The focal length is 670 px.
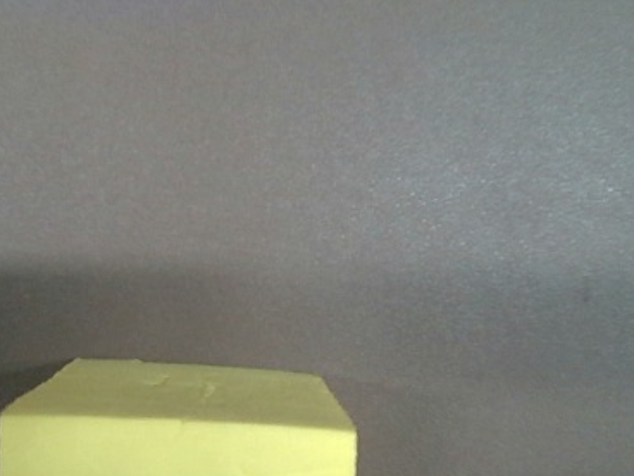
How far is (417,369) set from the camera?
17.3cm

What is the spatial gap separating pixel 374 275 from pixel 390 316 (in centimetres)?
1.1

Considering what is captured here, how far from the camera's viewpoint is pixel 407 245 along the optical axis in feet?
0.567

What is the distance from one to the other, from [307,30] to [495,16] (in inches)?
1.83

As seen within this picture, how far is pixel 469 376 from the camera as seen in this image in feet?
0.572

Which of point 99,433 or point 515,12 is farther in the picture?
point 515,12

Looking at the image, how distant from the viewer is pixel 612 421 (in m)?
0.179

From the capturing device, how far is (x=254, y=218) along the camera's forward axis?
16.8 cm

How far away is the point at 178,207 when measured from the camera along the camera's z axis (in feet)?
0.545

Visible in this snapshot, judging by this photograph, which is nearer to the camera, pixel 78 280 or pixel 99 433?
pixel 99 433

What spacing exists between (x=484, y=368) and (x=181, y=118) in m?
0.100

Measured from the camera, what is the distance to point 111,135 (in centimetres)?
16.4

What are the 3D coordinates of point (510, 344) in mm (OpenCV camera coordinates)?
(49, 27, 176)

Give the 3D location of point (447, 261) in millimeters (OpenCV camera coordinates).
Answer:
(32, 6, 174)

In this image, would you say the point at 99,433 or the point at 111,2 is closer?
the point at 99,433

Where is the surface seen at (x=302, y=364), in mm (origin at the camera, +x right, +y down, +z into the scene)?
(-4, 32, 169)

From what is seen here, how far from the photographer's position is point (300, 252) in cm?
17.0

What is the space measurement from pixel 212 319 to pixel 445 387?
62 millimetres

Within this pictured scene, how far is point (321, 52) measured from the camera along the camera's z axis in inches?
6.75

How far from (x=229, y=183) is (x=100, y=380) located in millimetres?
59

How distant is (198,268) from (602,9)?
11.9 centimetres
